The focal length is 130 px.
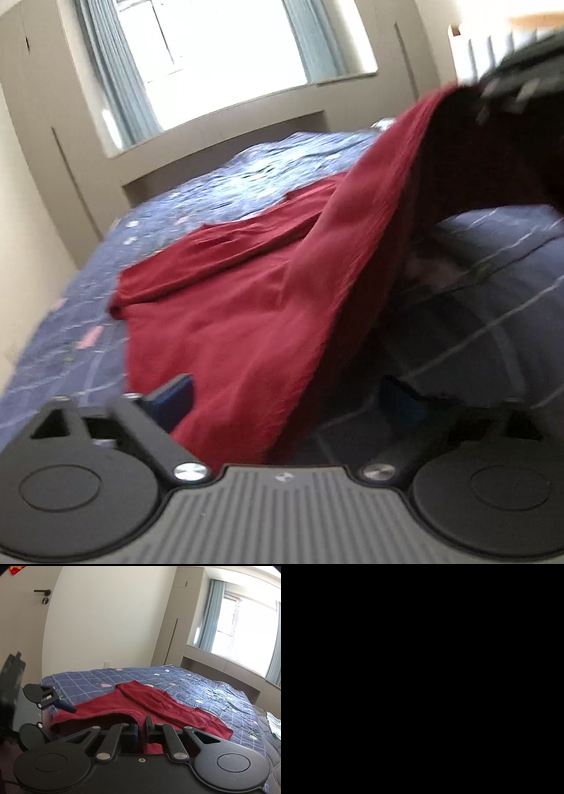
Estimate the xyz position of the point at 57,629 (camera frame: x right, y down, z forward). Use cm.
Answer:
(-84.9, -57.5, 101.4)

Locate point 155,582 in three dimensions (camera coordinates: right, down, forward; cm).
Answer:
(20.5, -164.1, 158.5)

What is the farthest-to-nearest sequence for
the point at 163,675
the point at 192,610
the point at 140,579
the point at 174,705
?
1. the point at 192,610
2. the point at 140,579
3. the point at 163,675
4. the point at 174,705

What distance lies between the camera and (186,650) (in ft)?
6.537

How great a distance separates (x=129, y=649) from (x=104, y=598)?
2.750 feet

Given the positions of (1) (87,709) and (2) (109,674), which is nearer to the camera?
(1) (87,709)

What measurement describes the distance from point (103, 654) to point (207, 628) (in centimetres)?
186.7

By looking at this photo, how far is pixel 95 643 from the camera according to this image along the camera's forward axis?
4.676ft

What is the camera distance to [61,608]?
36.97 inches

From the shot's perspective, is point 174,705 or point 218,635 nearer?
point 174,705

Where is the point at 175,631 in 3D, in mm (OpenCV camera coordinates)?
(544, -917, 2023)

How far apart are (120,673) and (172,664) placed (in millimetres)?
1577

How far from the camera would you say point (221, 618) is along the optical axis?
78.61 inches

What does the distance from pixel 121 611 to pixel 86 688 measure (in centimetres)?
138.1

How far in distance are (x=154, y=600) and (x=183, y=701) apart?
5.982 ft

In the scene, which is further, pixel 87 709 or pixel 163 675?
pixel 163 675

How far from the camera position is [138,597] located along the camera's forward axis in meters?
1.525

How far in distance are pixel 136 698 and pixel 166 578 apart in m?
2.304

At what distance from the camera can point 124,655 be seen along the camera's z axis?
1.844 meters

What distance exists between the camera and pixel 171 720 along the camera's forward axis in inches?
16.58

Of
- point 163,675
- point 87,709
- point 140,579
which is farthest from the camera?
point 140,579

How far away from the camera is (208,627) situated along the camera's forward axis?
2.030m

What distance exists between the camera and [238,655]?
1.931 metres
